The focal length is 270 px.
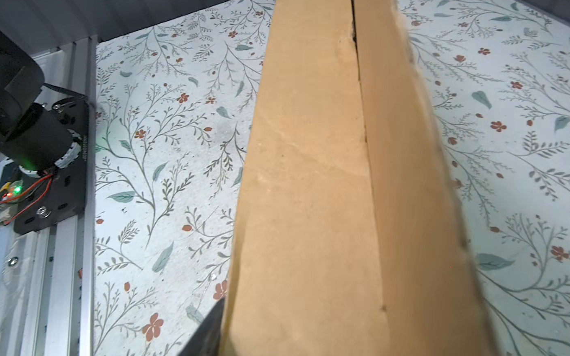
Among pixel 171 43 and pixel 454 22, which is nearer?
pixel 454 22

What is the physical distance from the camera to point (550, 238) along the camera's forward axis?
24.0 cm

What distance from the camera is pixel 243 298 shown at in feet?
0.28

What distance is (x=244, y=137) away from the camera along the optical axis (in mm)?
360

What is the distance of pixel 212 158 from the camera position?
0.35 meters

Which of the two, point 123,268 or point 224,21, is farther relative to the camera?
point 224,21

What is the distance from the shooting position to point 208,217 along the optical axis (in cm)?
30.8

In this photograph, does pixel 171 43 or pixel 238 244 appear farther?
pixel 171 43

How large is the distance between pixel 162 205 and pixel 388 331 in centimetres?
30.1

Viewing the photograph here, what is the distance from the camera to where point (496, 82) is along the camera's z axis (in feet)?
1.13

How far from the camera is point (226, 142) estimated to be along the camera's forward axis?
36.0cm

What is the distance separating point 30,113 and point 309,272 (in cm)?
39.7

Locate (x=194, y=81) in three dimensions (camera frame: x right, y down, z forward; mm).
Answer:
(-142, -145, 437)

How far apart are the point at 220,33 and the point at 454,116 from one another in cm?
41.5

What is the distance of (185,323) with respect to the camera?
25.7 cm

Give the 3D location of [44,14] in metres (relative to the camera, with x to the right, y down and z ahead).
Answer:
(-0.438, -0.283, 0.513)

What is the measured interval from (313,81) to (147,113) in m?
0.36

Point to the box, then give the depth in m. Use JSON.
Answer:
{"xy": [330, 172], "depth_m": 0.101}
